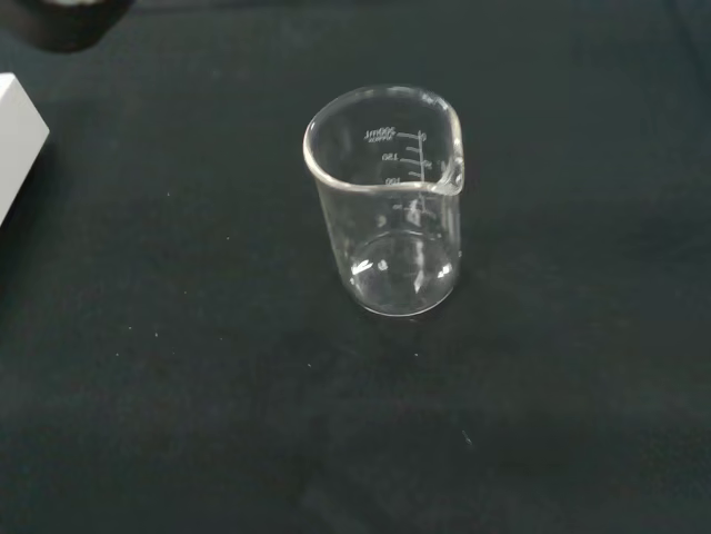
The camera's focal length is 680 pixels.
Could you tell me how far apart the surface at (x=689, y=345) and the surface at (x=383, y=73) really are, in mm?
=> 266 millimeters.
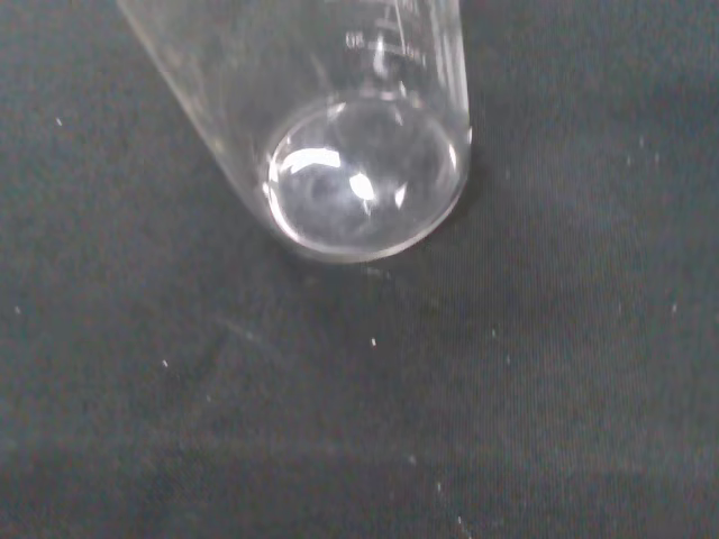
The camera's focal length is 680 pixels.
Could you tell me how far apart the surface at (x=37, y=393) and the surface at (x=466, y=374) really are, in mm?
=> 108 millimeters.
